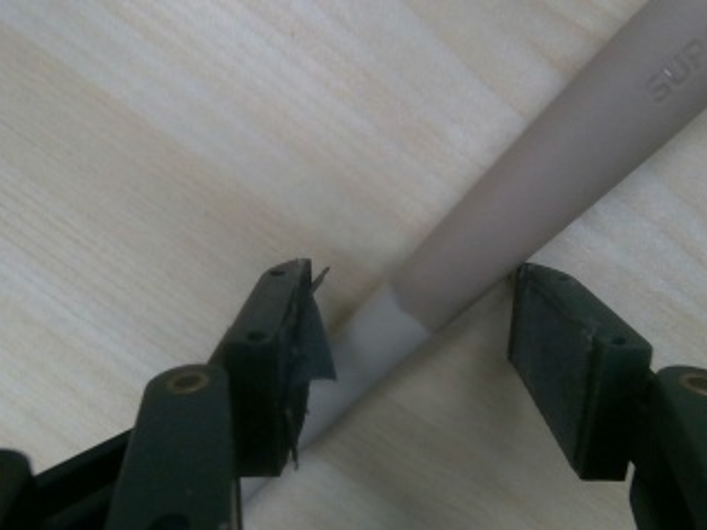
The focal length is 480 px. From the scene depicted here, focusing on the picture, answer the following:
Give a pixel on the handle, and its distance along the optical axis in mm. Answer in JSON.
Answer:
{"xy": [575, 142], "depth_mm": 98}

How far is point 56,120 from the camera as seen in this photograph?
12.1 cm

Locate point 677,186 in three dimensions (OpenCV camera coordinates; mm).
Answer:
(77, -19, 111)

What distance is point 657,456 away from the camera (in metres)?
0.062

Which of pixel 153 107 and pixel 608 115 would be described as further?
pixel 153 107

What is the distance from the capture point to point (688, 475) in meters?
0.051

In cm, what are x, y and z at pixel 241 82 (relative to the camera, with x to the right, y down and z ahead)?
(-2.7, -4.4, 11.7)

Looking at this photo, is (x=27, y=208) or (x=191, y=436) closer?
(x=191, y=436)

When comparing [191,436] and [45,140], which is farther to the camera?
[45,140]

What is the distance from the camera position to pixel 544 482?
11.9 centimetres

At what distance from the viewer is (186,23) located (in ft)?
0.382

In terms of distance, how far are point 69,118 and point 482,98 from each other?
102 mm

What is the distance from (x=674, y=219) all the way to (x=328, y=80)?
8.9cm

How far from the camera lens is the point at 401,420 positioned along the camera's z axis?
12.1cm

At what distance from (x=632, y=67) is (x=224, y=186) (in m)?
0.094

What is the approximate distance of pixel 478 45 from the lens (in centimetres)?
11.1

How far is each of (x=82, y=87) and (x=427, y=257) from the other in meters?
0.094

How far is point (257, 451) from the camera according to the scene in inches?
2.76
